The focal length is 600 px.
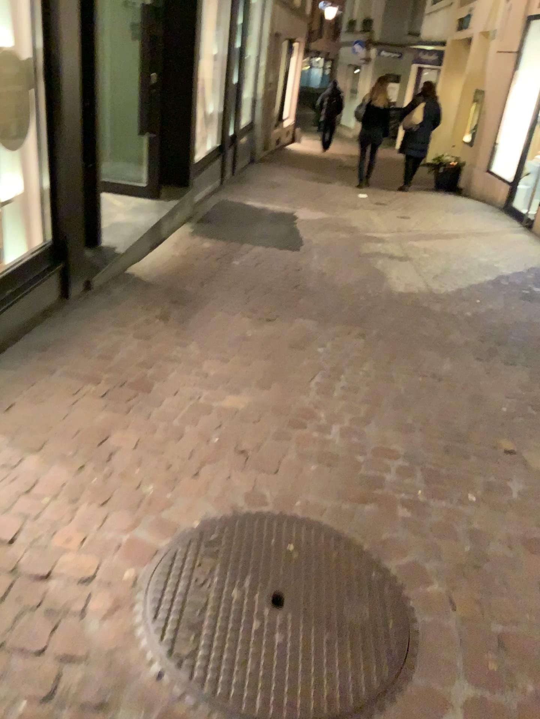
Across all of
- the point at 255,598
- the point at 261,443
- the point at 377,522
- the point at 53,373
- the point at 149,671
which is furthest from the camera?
the point at 53,373

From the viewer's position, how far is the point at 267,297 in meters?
3.97

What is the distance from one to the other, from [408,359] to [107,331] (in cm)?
163

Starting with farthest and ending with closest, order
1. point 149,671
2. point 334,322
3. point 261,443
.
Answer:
point 334,322
point 261,443
point 149,671

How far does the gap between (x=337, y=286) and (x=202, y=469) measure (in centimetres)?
264

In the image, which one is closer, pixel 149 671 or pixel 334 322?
pixel 149 671

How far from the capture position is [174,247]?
4766 millimetres

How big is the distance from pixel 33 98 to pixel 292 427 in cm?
196

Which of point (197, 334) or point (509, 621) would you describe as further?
point (197, 334)

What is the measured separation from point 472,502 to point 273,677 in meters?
1.06

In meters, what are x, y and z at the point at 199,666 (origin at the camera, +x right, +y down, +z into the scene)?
(-0.16, 0.72, 1.37)

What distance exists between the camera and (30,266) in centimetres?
292

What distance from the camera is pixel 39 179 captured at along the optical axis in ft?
9.72

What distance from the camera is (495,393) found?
3.05 meters

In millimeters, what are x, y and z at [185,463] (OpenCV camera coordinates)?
(-294, 394, 2113)

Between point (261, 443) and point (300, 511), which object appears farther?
point (261, 443)

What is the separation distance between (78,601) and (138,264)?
3019 mm

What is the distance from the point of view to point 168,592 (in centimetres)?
156

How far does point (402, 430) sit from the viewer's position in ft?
8.43

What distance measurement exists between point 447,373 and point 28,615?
242cm

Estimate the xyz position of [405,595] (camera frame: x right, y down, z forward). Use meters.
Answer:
(0.38, 0.68, 1.66)

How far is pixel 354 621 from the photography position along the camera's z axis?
155cm

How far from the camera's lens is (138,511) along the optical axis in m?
1.84
